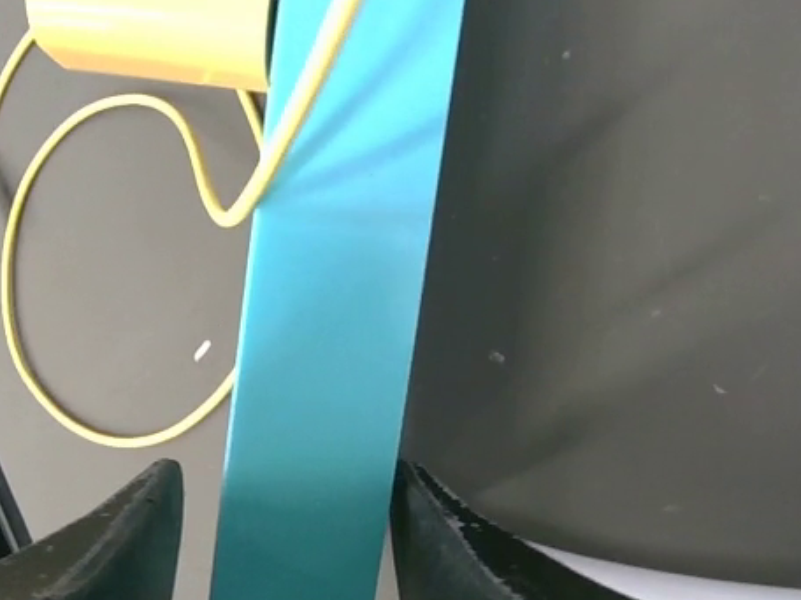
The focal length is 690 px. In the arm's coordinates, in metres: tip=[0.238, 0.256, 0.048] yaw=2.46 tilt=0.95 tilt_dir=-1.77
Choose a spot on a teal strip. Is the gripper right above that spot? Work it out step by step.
Teal strip: at (343, 223)
Going straight down, the gripper lands at: (284, 476)
Offset right in the picture ~ 0.022 m
Offset up in the picture ~ 0.050 m
Picture right, in the arm's axes = (cos(yaw), sin(yaw)) = (cos(2.46), sin(2.46)) = (-0.777, 0.630)
Picture up, in the arm's axes = (-sin(yaw), cos(yaw)) = (-0.630, -0.777)
Move = offset right * picture right + offset up * picture up = 0.022 * (-0.777, 0.630) + 0.050 * (-0.630, -0.777) = (-0.049, -0.025) m
New position = tip + move = (0.238, 0.256) + (-0.049, -0.025) = (0.189, 0.231) m
Length of the move = sqrt((-0.049)**2 + (-0.025)**2) = 0.055 m
Lined up (within 0.02 m)? 0.055 >= 0.02, so no
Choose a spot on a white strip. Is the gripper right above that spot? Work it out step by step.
White strip: at (691, 595)
Going straight down, the gripper lands at: (284, 476)
Offset right in the picture ~ 0.077 m
Offset up in the picture ~ -0.022 m
Picture right, in the arm's axes = (cos(yaw), sin(yaw)) = (cos(2.46), sin(2.46)) = (-0.777, 0.630)
Picture up, in the arm's axes = (-sin(yaw), cos(yaw)) = (-0.630, -0.777)
Move = offset right * picture right + offset up * picture up = 0.077 * (-0.777, 0.630) + (-0.022) * (-0.630, -0.777) = (-0.046, 0.066) m
New position = tip + move = (0.238, 0.256) + (-0.046, 0.066) = (0.192, 0.322) m
Length of the move = sqrt((-0.046)**2 + 0.066**2) = 0.080 m
Lined up (within 0.02 m)? 0.080 >= 0.02, so no
